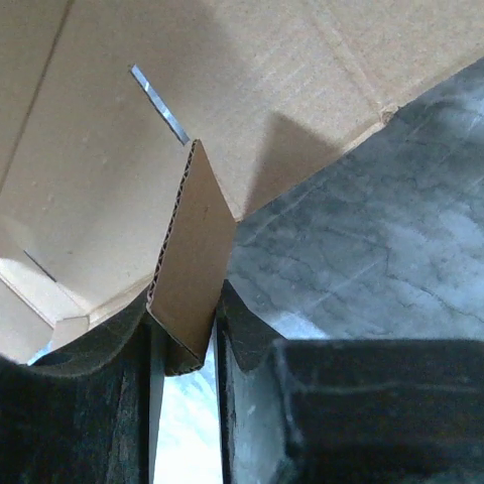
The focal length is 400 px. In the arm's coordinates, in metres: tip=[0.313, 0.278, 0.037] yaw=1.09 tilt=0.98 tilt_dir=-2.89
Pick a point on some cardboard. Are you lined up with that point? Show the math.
Cardboard: pixel (41, 165)
Where the gripper would land, going straight down: (242, 270)
Gap right in the picture ~ -0.120 m
Gap up in the picture ~ 0.041 m
Picture right, in the arm's axes = (cos(yaw), sin(yaw)) = (cos(1.09), sin(1.09)) = (0.462, 0.887)
Picture up, in the arm's axes = (-sin(yaw), cos(yaw)) = (-0.887, 0.462)
Move = gap right * picture right + gap up * picture up = -0.120 * (0.462, 0.887) + 0.041 * (-0.887, 0.462) = (-0.092, -0.087) m
Target = tip + move = (0.313, 0.278) + (-0.092, -0.087) = (0.221, 0.191) m
Distance to move = sqrt((-0.092)**2 + (-0.087)**2) = 0.127 m
Lined up (within 0.02 m)? 0.127 >= 0.02, so no
